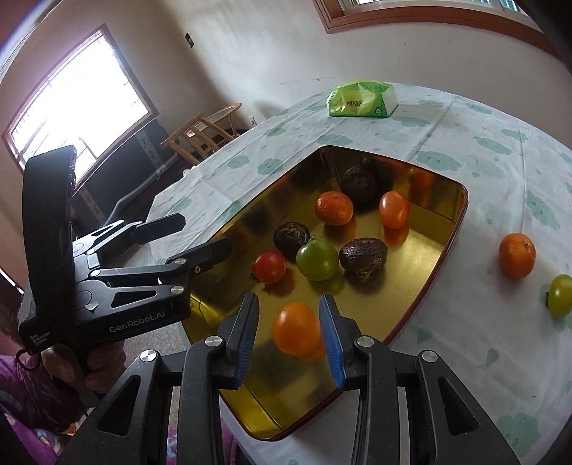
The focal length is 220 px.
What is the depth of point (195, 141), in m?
1.18
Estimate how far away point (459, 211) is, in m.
0.15
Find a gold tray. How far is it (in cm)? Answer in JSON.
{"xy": [282, 391], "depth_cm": 14.0}
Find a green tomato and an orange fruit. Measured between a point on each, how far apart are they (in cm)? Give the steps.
Green tomato: pixel (316, 257), depth ≈ 17.3 cm
Orange fruit: pixel (334, 207), depth ≈ 20.2 cm
Offset across the image ≈ 4.9 cm
Depth offset = 20.2 − 17.3 = 2.9 cm
Straight-line distance = √(offset across the image² + depth offset²) = √(4.9² + 2.9²) = 5.7 cm
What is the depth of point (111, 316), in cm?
7.7
